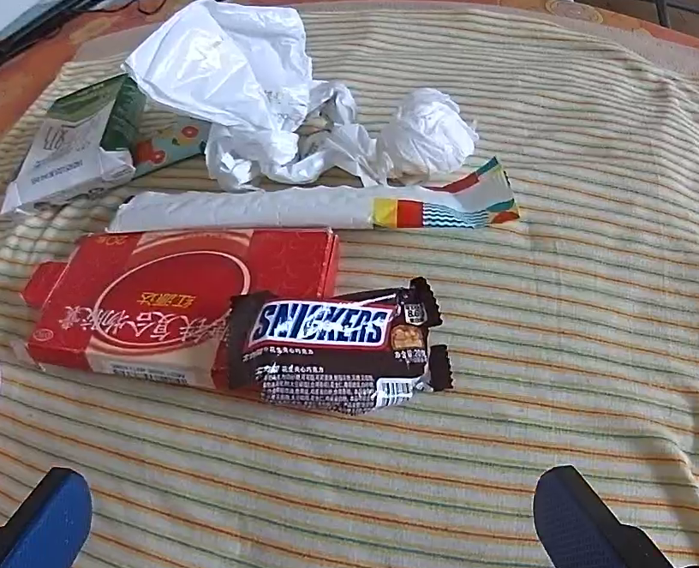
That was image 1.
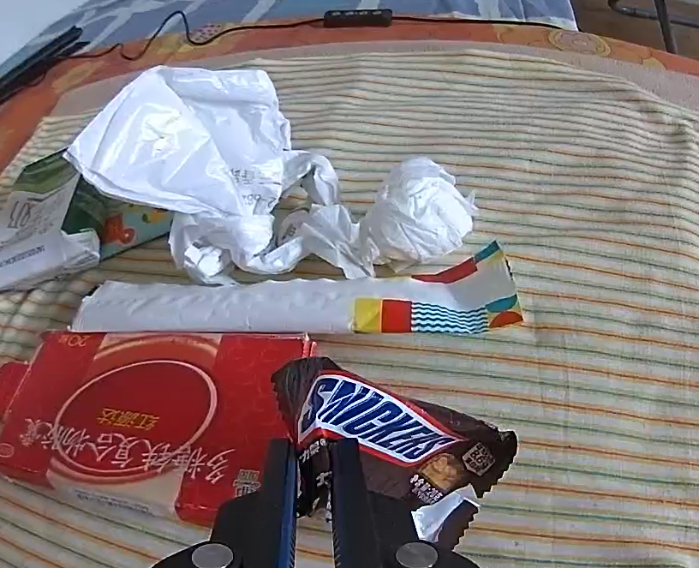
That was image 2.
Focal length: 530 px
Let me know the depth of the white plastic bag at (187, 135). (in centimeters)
21.0 centimeters

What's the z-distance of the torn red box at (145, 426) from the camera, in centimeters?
18.6 centimeters

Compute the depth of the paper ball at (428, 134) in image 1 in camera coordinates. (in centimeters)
24.4 centimeters

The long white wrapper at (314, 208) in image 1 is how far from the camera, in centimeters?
23.5 centimeters

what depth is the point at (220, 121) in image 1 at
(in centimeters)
23.8 centimeters

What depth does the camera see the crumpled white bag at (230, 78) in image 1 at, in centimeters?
23.6 centimeters

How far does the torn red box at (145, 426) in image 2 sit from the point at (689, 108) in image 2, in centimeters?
39.2 centimeters

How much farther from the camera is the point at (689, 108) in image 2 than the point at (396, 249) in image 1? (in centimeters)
6.0 centimeters

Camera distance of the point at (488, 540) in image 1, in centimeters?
16.5 centimeters

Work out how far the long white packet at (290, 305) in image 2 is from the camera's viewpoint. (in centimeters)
21.0 centimeters

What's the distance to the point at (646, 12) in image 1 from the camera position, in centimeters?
112.7 centimeters

